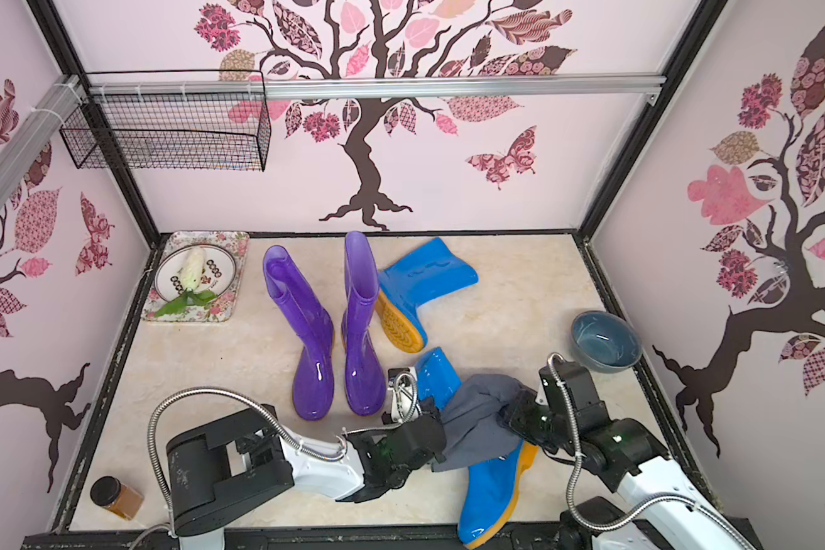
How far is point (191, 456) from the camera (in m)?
0.47
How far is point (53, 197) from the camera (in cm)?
85.9
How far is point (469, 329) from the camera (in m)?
1.05
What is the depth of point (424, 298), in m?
1.08
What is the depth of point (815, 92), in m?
0.66
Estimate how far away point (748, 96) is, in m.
0.77
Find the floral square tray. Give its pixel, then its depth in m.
(200, 276), 1.098 m
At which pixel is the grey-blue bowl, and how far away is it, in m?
(604, 344), 1.004 m
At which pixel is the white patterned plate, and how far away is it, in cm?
(220, 267), 114.9 cm
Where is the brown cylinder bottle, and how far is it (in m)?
(117, 498), 0.734 m
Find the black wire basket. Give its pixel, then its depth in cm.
(213, 134), 82.1 cm
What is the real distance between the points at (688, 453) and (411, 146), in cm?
86.9
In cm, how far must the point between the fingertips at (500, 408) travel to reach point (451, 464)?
13.6
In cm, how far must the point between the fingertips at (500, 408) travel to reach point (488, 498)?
15.3
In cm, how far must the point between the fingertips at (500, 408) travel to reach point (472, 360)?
16.6
